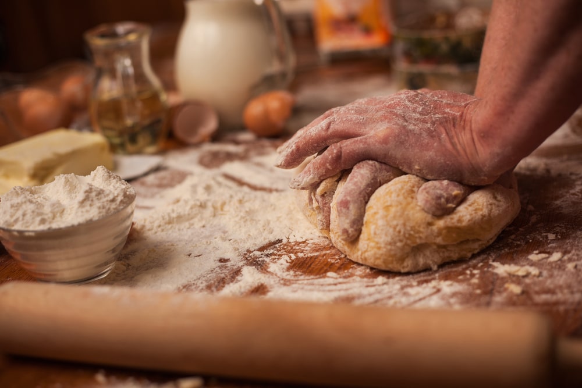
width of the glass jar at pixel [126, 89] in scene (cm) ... 8
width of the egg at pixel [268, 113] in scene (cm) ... 5
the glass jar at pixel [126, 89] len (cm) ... 14
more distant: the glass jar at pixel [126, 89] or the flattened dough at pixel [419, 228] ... glass jar
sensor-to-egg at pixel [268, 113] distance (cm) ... 92
